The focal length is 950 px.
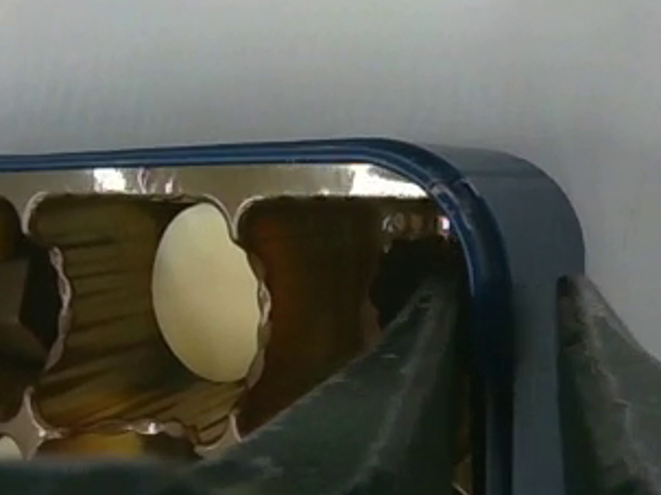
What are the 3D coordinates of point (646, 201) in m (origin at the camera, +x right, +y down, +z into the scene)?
(0.061, -0.009, 0.174)

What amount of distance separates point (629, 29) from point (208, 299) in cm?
9.7

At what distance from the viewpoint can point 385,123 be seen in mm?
199

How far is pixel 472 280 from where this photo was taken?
0.133 metres

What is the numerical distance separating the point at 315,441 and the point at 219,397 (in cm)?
10.6

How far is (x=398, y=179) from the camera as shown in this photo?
0.467 feet

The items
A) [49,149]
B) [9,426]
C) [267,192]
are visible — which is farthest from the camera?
[49,149]

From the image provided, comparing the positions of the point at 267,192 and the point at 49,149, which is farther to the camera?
the point at 49,149

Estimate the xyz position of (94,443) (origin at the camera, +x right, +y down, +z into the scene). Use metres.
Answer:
(-0.041, 0.035, 0.185)

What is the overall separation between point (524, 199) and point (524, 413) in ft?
0.129

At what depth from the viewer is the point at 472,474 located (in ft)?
0.447

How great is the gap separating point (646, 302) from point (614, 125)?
0.035m

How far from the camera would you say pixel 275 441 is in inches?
3.38

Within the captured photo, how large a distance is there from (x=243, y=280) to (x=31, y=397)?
0.044 m

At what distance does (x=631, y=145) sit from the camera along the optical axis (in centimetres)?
17.5

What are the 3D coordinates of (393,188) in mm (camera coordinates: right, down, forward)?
(10, -9, 145)

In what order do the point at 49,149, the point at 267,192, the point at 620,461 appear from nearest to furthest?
the point at 620,461
the point at 267,192
the point at 49,149

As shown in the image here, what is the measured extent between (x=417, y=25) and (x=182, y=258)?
0.218ft

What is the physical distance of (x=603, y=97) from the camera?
177mm

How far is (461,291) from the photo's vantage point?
0.435 feet

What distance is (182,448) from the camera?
0.179m

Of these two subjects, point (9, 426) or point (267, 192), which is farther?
point (9, 426)
